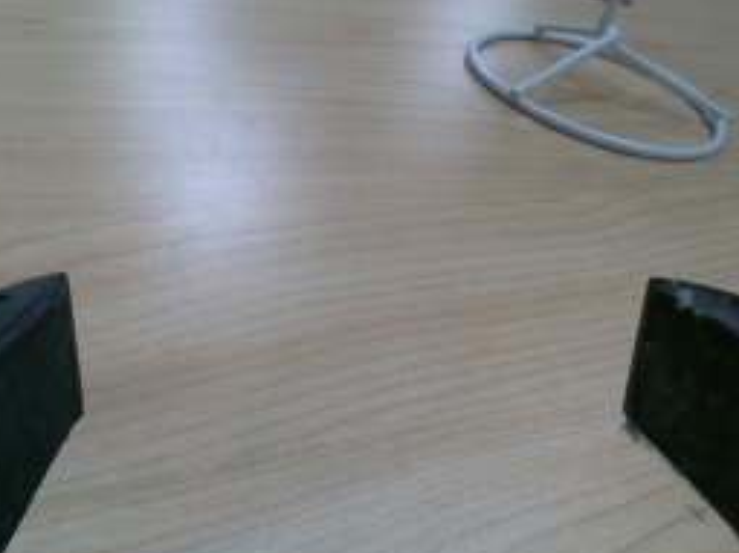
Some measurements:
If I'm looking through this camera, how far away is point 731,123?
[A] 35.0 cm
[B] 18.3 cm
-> A
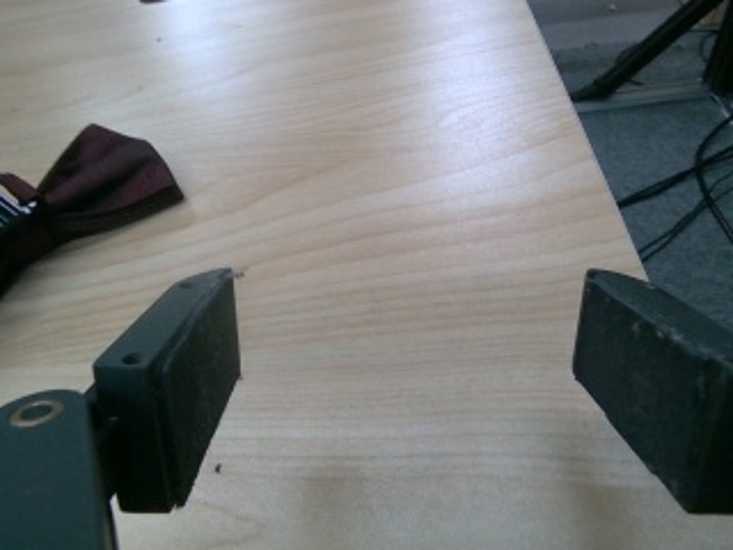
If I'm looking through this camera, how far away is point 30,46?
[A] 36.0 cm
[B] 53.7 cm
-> A
